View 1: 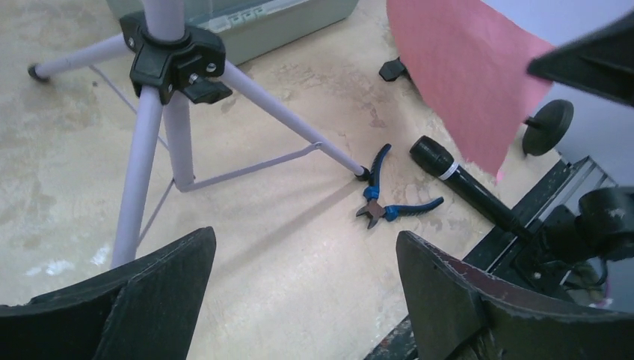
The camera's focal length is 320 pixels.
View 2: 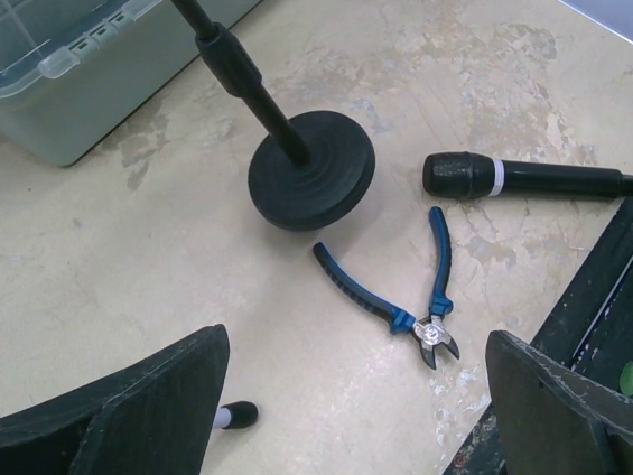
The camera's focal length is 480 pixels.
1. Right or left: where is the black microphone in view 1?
Right
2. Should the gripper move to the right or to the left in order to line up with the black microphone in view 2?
Right
